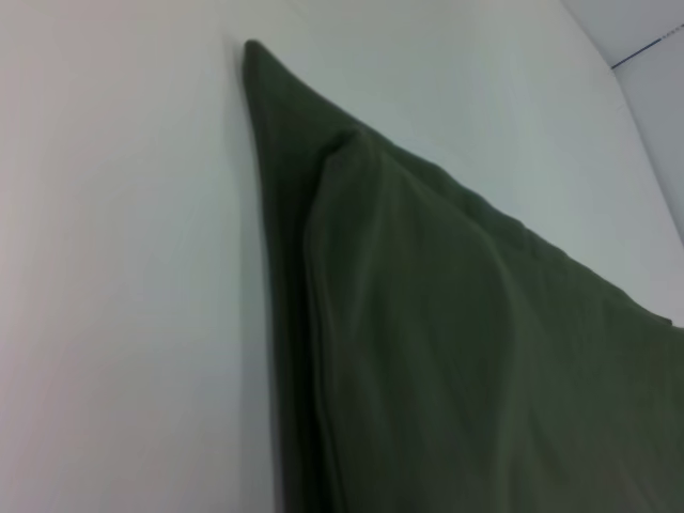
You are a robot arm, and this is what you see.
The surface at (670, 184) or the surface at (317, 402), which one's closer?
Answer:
The surface at (317, 402), I think.
